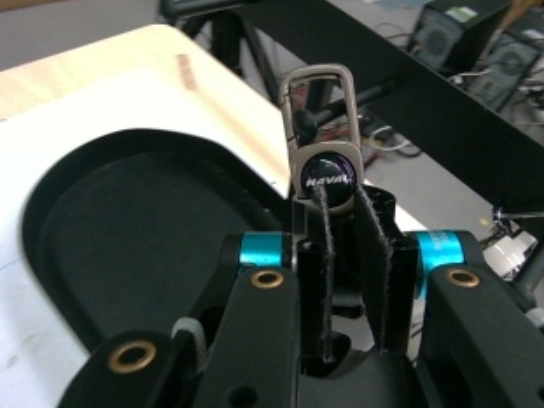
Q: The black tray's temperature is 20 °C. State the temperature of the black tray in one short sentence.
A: The black tray's temperature is 20 °C.
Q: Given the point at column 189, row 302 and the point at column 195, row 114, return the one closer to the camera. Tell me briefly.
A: The nearer one is the point at column 189, row 302.
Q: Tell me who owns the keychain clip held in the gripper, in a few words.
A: Can't tell from the photo.
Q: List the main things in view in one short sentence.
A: There is a robot gripper holding a metal clip, a black tray on a light tabletop, a black beam, speaker-like boxes and some cables.
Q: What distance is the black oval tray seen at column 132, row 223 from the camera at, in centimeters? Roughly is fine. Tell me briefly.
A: It's 29 cm away.
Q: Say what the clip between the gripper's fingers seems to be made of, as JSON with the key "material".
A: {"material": "metal"}
